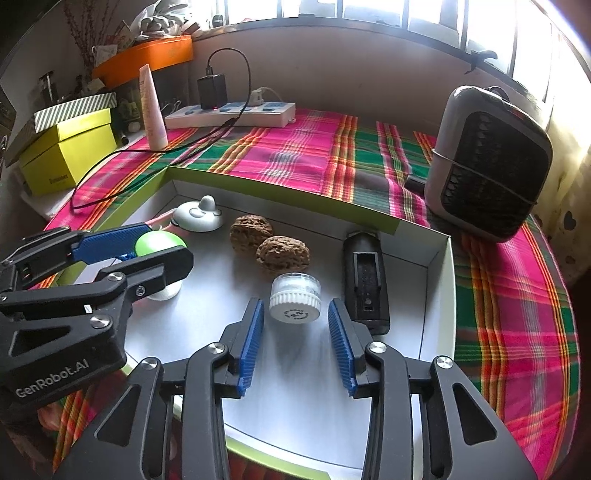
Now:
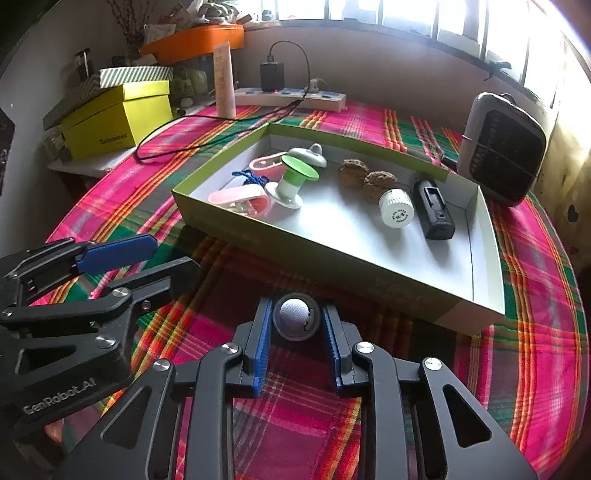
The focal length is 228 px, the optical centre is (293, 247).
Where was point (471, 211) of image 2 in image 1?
[435, 271]
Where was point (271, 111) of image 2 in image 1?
[205, 134]
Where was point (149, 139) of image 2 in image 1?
[86, 179]
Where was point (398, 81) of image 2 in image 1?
[362, 80]
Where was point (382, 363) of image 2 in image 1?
on the gripper
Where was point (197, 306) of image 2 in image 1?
[91, 398]
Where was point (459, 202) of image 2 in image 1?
[418, 258]
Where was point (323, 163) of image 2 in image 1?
[213, 224]
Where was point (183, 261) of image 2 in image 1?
moved
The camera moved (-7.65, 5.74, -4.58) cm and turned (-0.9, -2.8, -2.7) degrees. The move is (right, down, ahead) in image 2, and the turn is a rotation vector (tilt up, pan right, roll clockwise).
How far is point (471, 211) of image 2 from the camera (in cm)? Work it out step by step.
In image 1: (435, 271)
Lens distortion: too large to triangulate
Depth ~ 17.4 cm
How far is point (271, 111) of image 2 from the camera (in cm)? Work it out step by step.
In image 1: (205, 134)
Lens distortion: too large to triangulate
Depth ~ 36.5 cm
